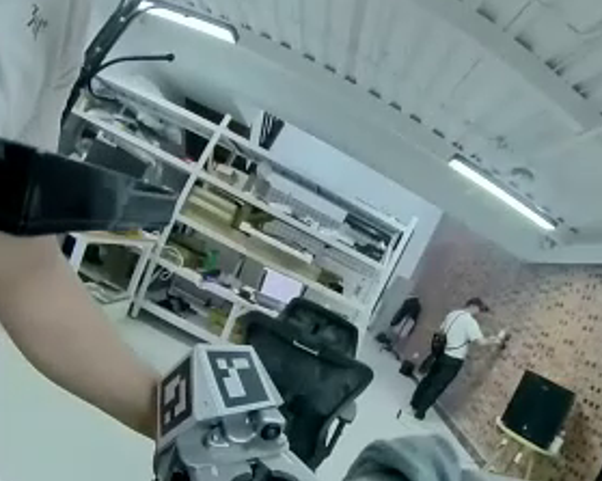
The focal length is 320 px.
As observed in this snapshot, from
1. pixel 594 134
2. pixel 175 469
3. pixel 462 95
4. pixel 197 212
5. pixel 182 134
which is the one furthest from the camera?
pixel 182 134

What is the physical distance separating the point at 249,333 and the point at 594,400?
2462 mm

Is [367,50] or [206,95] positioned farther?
[206,95]

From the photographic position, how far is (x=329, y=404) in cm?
121.2

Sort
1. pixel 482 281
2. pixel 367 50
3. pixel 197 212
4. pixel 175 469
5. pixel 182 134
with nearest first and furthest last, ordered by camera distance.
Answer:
1. pixel 175 469
2. pixel 367 50
3. pixel 197 212
4. pixel 482 281
5. pixel 182 134

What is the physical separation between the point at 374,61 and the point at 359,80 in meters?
0.42

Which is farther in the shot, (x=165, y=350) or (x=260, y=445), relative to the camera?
(x=165, y=350)

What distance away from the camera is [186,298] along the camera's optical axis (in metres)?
3.43

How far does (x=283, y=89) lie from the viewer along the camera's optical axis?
11.992 ft

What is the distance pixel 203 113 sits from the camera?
5.25 m

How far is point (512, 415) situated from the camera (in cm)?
176.8

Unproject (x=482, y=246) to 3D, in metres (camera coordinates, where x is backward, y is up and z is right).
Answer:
(-4.987, -0.030, 3.021)

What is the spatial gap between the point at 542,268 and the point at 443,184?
60.73 inches

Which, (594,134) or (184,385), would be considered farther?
(594,134)

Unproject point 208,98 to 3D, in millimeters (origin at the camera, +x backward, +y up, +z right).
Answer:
(-4831, 1981, -1375)

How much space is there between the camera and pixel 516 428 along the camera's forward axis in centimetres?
169.2

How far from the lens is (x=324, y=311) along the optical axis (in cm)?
114.5

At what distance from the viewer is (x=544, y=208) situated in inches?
111.60

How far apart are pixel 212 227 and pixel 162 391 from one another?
2852 millimetres

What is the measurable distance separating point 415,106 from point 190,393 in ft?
10.33

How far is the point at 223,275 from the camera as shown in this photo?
327.2 centimetres

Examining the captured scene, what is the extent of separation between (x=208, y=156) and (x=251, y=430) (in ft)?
9.94

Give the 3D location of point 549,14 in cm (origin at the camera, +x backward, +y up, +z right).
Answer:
(-120.5, 124.1, 109.2)
